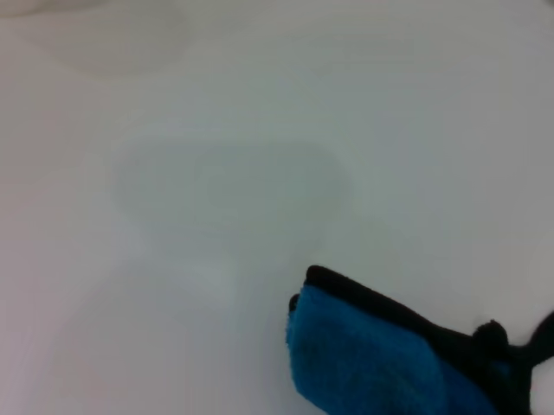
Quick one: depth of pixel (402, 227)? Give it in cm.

22.7 centimeters

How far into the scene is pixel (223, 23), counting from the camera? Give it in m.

0.284 meters

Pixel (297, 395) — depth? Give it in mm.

187 millimeters

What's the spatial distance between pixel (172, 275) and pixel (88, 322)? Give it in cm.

3.4 centimeters

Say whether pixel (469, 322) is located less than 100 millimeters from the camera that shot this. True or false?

False

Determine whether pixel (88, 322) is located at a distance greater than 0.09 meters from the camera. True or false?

True

